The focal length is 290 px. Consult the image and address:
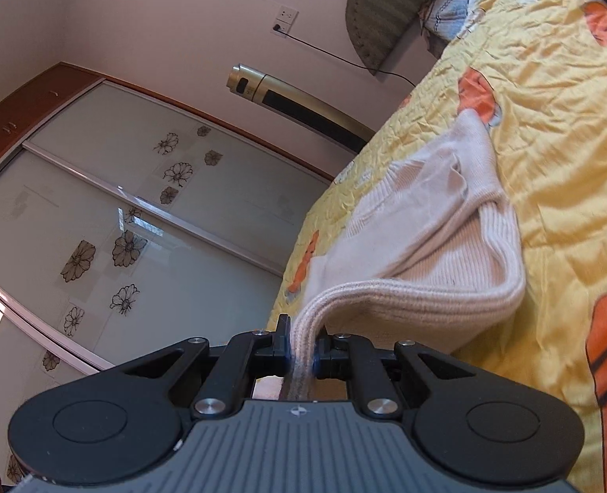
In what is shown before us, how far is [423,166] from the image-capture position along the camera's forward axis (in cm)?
40.5

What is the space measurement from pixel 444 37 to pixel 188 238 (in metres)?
1.280

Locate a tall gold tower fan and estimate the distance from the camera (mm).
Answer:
(297, 101), 1023 mm

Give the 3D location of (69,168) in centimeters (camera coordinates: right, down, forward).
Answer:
(-113.9, -39.2, 106.3)

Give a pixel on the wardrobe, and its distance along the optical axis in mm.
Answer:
(143, 209), 1178 mm

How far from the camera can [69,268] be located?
2.963ft

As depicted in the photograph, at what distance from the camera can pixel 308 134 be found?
5.388 feet

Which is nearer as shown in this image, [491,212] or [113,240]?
[491,212]

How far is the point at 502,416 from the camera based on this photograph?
0.147 feet

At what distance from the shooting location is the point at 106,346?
0.854 metres

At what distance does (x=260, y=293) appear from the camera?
1.261 meters

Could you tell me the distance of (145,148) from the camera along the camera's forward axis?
1335 mm

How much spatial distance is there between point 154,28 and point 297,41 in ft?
2.866

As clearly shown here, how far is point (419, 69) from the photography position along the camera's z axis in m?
1.149

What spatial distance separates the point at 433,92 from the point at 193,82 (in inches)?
58.78

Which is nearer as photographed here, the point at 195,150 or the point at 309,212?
the point at 309,212

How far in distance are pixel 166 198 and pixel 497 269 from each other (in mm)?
1339

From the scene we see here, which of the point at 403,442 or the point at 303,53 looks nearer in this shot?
the point at 403,442

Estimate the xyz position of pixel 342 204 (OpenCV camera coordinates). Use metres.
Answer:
(0.097, -0.102, 0.714)
